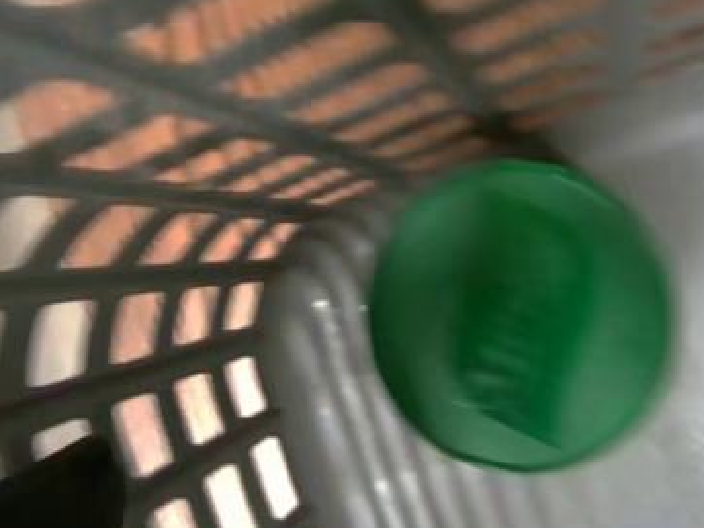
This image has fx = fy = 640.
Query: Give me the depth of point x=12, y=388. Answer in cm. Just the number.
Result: 14.8
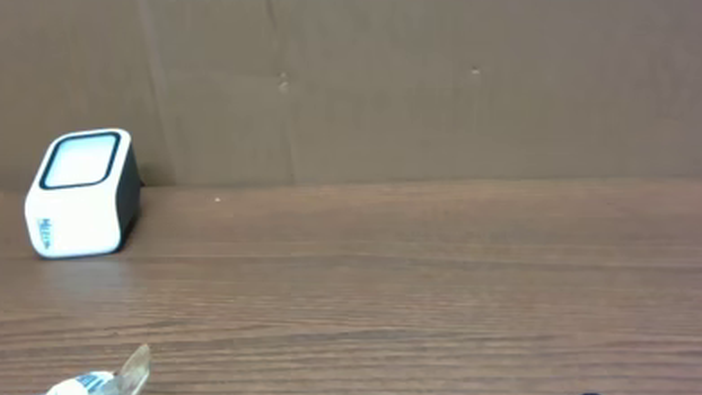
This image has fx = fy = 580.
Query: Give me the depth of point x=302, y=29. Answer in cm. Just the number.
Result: 58.2
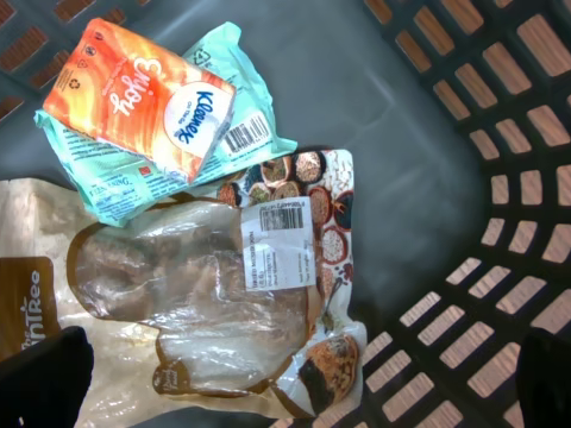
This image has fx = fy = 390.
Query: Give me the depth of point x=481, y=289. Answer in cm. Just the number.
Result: 19.9
